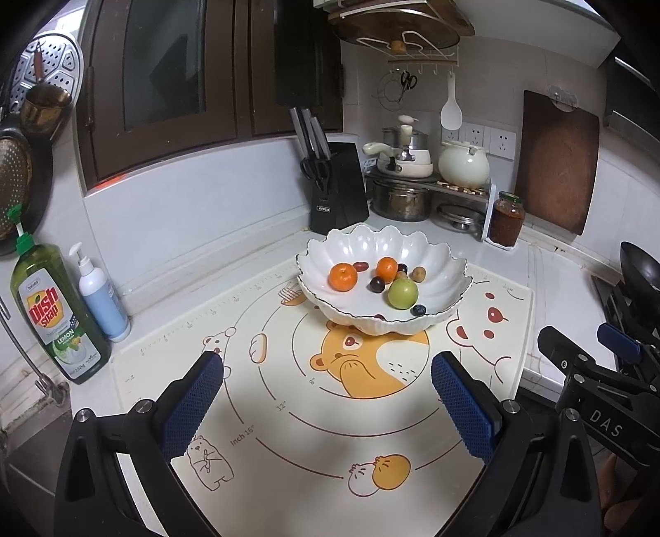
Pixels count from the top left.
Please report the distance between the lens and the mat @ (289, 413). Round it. That's 26cm.
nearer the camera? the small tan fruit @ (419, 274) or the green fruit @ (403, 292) It's the green fruit.
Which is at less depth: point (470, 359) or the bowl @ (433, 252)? That's point (470, 359).
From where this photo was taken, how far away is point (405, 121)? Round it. Maybe 62cm.
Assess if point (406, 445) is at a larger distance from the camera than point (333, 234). no
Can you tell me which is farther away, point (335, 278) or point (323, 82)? The more distant is point (323, 82).
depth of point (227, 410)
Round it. I'd say 26cm.
